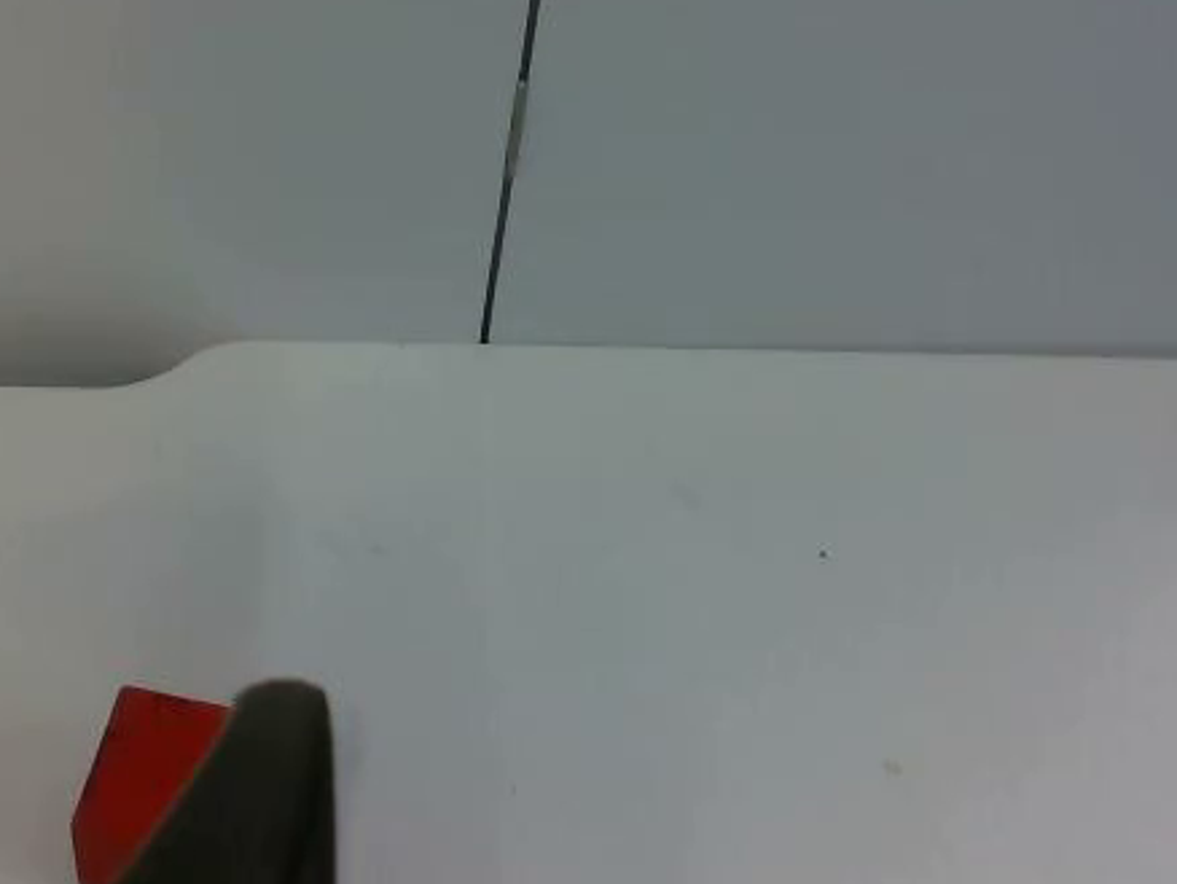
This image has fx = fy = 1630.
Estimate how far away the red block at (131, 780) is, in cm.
50.4
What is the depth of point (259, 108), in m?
0.625
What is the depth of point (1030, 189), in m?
0.683
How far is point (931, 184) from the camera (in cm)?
67.6
